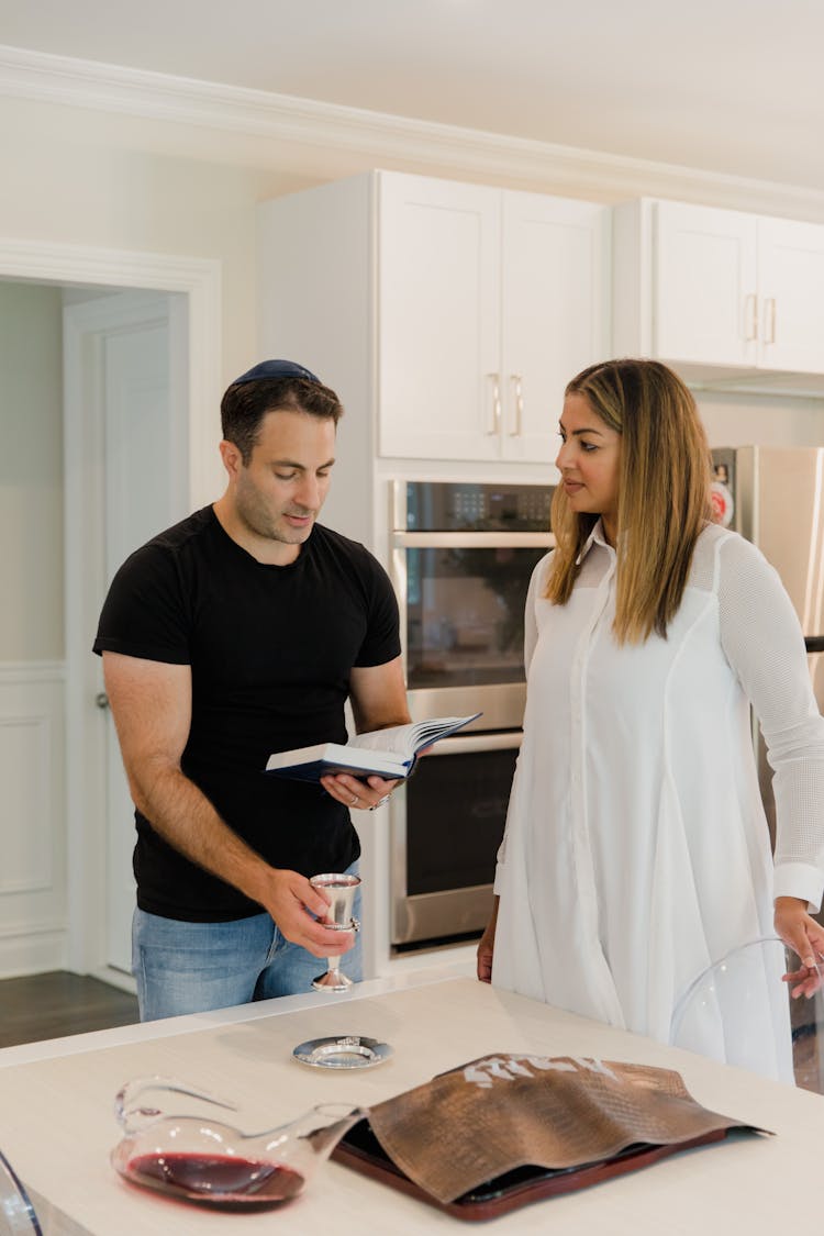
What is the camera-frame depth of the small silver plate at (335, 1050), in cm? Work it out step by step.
Opposite edges: (292, 1052), (391, 1052)
Real size across the line of sight ≈ 10.3 cm
Size in pixels = 391 − 292 = 99 px
Focal length ≈ 1510 px
Distance from the camera = focal length × real size ÷ size in pixels = 1510 × 10.3 ÷ 99 = 157.1 cm
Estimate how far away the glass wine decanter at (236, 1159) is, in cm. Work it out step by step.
Opposite edges: (117, 1094), (353, 1126)
Real size across the line of sight ≈ 19.7 cm
Size in pixels = √((353 − 117)² + (1126 − 1094)²) = 238 px
Distance from the camera = focal length × real size ÷ size in pixels = 1510 × 19.7 ÷ 238 = 125.0 cm
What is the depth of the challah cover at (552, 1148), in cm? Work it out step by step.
Opposite edges: (335, 1158), (767, 1132)
Real size across the line of sight ≈ 37.2 cm
Size in pixels = √((767 − 335)² + (1158 − 1132)²) = 433 px
Distance from the camera = focal length × real size ÷ size in pixels = 1510 × 37.2 ÷ 433 = 129.7 cm
